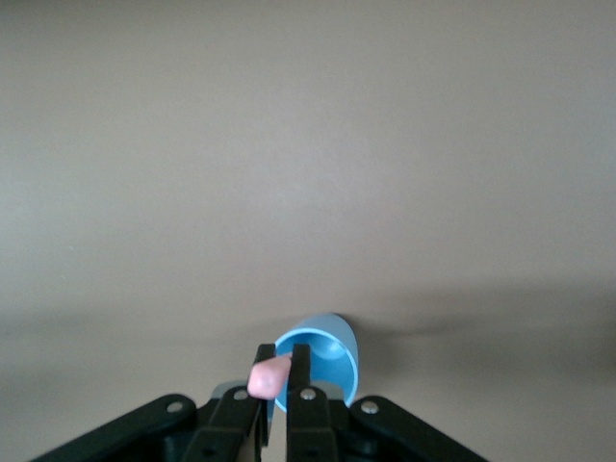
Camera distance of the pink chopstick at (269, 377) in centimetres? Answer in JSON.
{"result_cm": 12.6}

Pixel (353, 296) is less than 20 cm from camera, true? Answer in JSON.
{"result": false}

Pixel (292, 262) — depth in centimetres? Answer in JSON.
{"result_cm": 41.4}

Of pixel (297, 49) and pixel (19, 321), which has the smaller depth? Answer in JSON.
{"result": "pixel (297, 49)"}

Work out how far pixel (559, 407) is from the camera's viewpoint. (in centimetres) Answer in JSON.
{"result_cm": 36.6}

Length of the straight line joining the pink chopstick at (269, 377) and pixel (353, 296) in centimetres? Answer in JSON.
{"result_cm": 28.3}

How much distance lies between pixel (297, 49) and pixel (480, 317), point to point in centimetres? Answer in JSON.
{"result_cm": 34.2}

